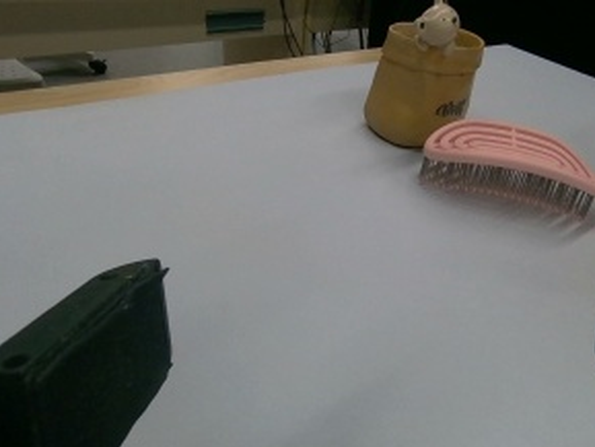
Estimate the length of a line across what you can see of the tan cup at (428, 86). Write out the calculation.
Physical size: about 7.3 cm
Opposite edges: (377, 70), (467, 99)
Size in pixels = sqrt((467 - 377)^2 + (99 - 70)^2) = 95 px
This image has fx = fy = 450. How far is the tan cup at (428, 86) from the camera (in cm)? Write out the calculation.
Distance = focal length * physical size / size in pixels = 450 * 7.3 / 95 = 34.6 cm
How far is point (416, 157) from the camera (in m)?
0.35
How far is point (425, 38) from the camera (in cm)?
29.9
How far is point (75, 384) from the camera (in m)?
0.06
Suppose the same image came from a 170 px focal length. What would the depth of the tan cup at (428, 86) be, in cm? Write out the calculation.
Distance = focal length * physical size / size in pixels = 170 * 7.3 / 95 = 13.1 cm
